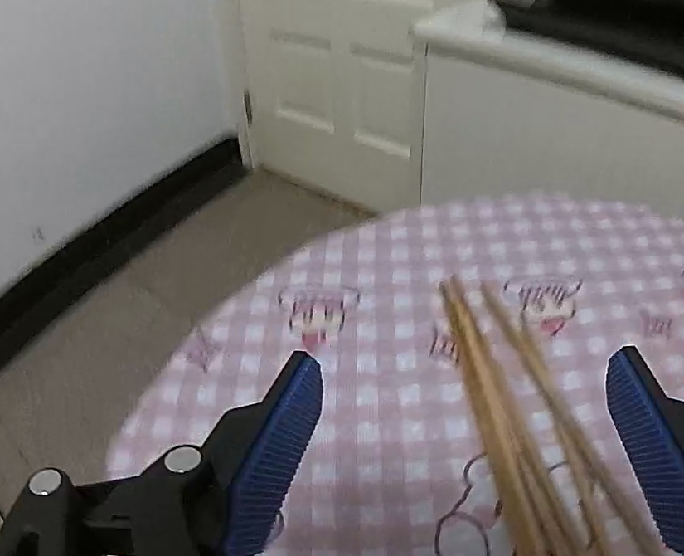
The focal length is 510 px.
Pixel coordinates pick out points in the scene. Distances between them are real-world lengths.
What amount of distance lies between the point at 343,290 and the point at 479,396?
12.1 centimetres

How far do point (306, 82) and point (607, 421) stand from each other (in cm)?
137.1

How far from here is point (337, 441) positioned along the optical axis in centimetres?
27.1

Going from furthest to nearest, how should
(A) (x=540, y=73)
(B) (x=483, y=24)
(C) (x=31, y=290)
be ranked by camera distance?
(C) (x=31, y=290) → (B) (x=483, y=24) → (A) (x=540, y=73)

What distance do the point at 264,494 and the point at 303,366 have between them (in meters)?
0.034

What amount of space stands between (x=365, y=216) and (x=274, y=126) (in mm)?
433

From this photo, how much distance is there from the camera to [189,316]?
4.343 ft

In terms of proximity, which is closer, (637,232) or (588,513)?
(588,513)

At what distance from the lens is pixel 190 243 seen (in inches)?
60.44

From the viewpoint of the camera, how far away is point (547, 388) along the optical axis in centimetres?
27.6

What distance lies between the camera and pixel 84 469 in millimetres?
1018

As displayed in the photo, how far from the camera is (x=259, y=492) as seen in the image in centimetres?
8.6

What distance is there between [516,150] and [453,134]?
3.39 inches

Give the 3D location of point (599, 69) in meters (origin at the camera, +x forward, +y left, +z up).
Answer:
(0.461, -0.267, 0.222)

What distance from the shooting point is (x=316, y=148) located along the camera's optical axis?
1.568 m

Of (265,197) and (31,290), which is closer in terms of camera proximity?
(31,290)

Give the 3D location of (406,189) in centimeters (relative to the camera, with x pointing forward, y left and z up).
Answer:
(142.7, -18.0, 24.9)

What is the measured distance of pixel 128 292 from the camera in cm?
140.5

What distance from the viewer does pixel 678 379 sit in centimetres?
26.4

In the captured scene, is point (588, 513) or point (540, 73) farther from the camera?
point (540, 73)

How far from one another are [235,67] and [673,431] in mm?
1708

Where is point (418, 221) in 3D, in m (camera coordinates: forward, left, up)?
(0.401, -0.060, 0.045)

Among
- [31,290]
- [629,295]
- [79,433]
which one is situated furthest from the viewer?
[31,290]
